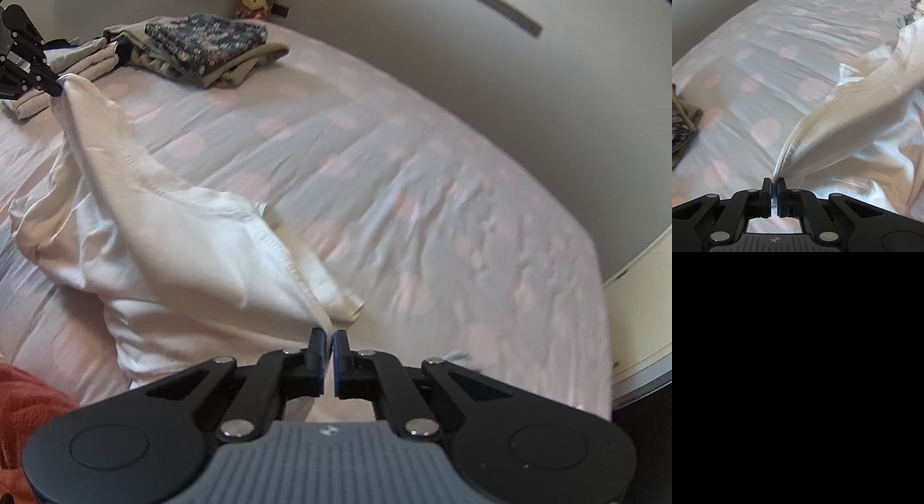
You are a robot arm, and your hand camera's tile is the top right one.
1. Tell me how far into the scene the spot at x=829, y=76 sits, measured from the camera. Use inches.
I'd estimate 17.1 in.
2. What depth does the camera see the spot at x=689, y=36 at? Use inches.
That's 53.6 in.
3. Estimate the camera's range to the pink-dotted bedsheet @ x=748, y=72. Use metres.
Around 0.537 m.
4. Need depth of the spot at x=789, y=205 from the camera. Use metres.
Looks like 0.101 m.
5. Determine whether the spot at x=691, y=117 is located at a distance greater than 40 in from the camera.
no
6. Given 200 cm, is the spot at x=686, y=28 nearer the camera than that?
yes
